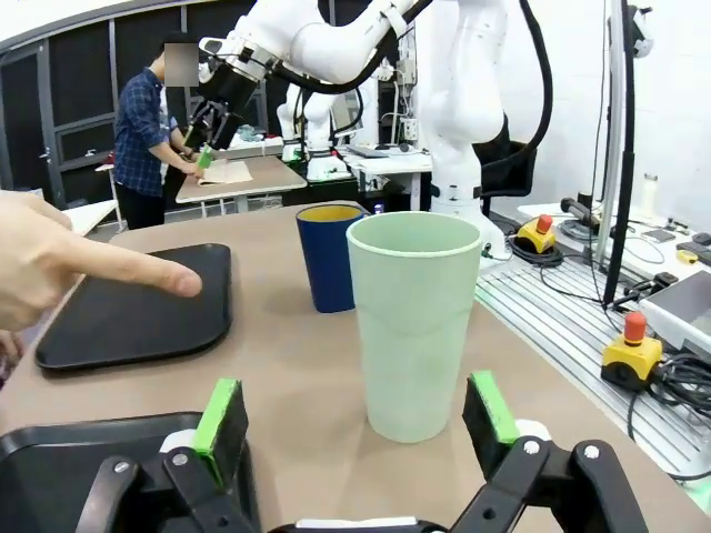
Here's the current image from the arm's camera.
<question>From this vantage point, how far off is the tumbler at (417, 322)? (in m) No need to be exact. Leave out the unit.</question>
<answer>0.24</answer>
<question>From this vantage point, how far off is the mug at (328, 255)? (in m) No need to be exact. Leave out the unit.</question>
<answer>0.45</answer>
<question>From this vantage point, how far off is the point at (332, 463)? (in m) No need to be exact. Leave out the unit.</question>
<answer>0.28</answer>
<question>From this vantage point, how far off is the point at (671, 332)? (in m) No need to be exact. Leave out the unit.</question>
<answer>0.56</answer>
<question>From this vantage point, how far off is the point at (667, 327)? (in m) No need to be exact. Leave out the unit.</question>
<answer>0.57</answer>
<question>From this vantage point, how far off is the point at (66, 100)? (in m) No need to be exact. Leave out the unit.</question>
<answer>3.73</answer>
